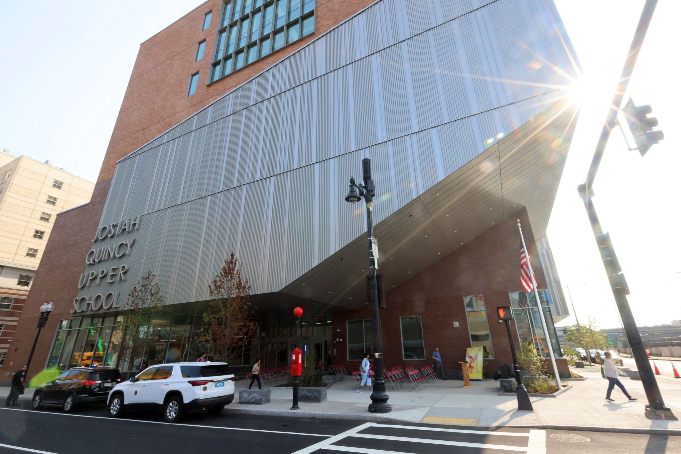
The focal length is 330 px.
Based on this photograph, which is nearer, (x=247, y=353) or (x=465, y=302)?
(x=465, y=302)

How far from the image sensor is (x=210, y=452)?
662 cm

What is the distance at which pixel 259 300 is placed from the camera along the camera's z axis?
18453 mm

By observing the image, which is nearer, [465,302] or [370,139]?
[370,139]

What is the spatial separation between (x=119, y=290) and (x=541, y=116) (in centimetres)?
2648

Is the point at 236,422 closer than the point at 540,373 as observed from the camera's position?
Yes

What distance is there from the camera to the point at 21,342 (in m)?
26.7

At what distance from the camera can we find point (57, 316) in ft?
84.2

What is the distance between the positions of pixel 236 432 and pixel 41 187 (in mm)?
63605

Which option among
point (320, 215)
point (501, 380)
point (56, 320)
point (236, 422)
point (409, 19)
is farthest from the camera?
point (56, 320)

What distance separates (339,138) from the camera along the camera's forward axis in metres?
17.5

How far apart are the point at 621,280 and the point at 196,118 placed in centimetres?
2767

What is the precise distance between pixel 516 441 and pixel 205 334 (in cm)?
1884

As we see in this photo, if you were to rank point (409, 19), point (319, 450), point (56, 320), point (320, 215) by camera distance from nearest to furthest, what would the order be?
point (319, 450) < point (320, 215) < point (409, 19) < point (56, 320)

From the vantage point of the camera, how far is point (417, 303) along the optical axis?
73.3ft

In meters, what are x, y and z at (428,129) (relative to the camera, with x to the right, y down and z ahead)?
(4.07, -4.51, 15.17)

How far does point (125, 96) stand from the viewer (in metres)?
37.0

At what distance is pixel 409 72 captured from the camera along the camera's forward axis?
685 inches

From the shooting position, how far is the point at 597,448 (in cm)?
611

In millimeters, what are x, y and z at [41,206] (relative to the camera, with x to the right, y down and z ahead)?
(-46548, -3205, 50781)

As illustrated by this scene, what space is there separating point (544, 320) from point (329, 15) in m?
25.9

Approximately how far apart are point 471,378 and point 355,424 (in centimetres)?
1196

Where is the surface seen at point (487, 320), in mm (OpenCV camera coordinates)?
(9093, 5774, 20188)
